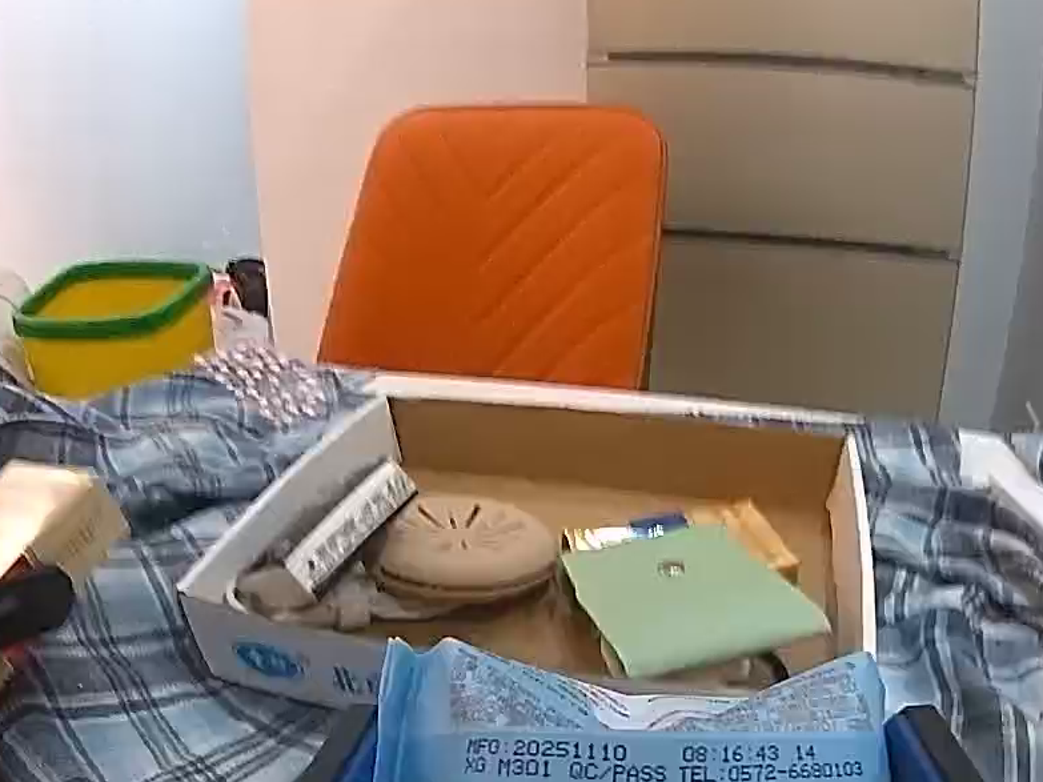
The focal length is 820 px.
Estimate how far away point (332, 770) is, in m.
0.090
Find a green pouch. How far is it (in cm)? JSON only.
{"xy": [690, 609], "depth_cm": 27.2}
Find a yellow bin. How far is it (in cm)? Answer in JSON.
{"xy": [117, 329], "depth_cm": 41.8}
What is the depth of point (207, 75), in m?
2.630
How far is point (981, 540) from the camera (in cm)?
35.4
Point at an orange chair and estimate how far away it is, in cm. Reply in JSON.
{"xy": [504, 243], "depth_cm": 70.4}
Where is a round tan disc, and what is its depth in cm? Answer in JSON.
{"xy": [464, 549], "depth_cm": 31.5}
